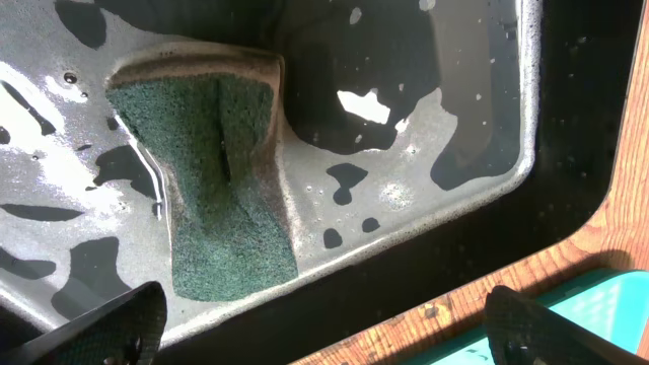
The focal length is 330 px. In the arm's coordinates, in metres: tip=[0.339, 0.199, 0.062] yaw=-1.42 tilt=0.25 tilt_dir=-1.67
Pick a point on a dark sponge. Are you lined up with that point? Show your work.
Dark sponge: pixel (197, 117)
Spot straight below the gripper: (289, 189)
Error right in the image ≈ -0.029 m
Error up in the image ≈ 0.046 m
Image right, in the arm's axes = (cos(yaw), sin(yaw)) = (cos(-1.42), sin(-1.42)) = (0.150, -0.989)
Image up, in the arm's axes = (-sin(yaw), cos(yaw)) = (0.989, 0.150)
Move = error right × image right + error up × image up = -0.029 × (0.150, -0.989) + 0.046 × (0.989, 0.150) = (0.041, 0.036) m
Goal = tip + move = (0.339, 0.199) + (0.041, 0.036) = (0.380, 0.235) m
Distance to move = √(0.041² + 0.036²) = 0.055 m
Lined up (within 0.02 m)? 0.055 ≥ 0.02, so no
